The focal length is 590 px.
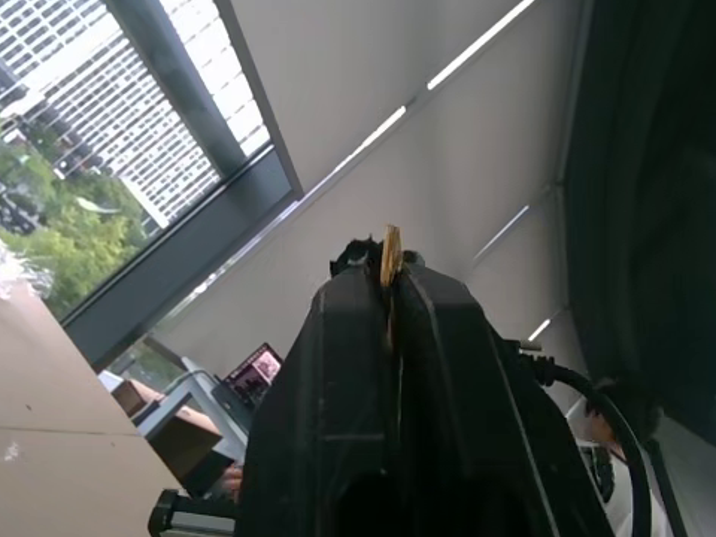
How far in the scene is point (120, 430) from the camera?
0.662 m

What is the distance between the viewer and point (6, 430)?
0.435 m

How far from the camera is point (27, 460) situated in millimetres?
432

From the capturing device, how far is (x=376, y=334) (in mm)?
74

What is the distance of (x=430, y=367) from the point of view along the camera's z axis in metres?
0.069

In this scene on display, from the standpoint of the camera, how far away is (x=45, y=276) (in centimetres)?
78.7

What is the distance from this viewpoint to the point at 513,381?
68 millimetres
